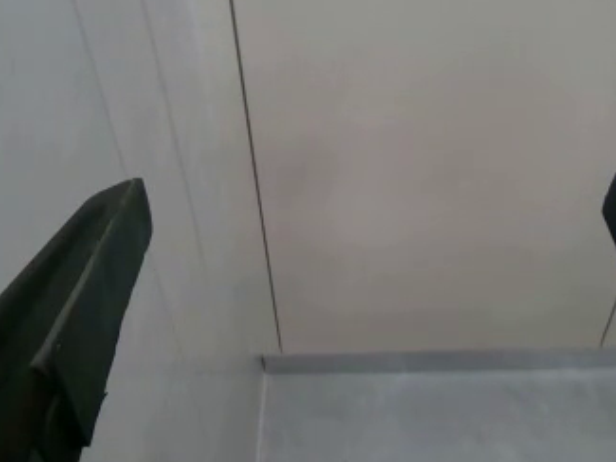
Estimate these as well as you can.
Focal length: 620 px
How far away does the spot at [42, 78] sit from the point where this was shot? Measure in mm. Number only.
242
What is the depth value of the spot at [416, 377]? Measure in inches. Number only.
33.2
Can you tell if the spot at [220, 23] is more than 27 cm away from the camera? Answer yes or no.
yes
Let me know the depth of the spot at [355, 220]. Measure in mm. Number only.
621
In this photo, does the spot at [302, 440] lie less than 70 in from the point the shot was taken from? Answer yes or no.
yes
